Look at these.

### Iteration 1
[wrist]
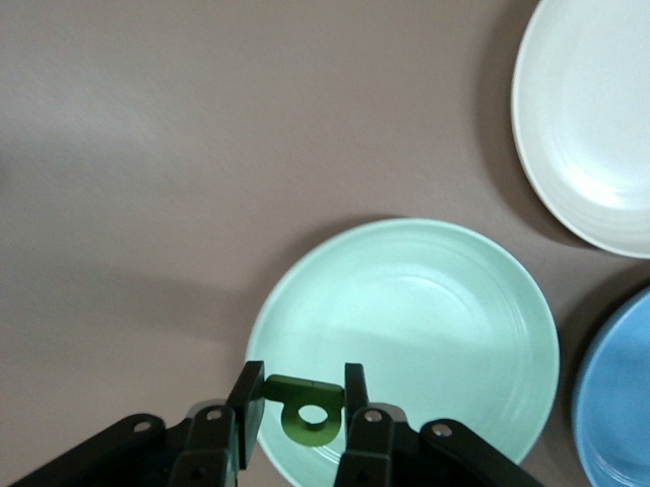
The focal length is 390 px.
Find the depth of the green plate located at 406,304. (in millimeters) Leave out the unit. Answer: 260

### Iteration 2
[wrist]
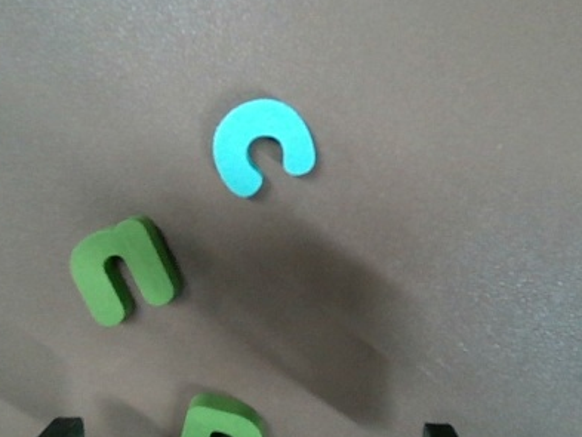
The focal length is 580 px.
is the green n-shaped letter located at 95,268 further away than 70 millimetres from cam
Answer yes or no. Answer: yes
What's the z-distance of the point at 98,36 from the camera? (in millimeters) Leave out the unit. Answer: 145
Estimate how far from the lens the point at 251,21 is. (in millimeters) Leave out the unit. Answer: 144
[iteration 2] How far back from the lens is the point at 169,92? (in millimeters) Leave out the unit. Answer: 147
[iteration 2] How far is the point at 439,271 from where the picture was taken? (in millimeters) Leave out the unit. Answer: 156
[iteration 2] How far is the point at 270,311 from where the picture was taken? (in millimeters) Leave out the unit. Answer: 158
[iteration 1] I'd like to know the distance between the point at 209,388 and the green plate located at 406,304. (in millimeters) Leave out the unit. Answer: 142
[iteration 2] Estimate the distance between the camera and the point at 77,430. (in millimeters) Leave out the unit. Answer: 145
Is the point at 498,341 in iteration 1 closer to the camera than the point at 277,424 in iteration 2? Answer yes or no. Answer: no
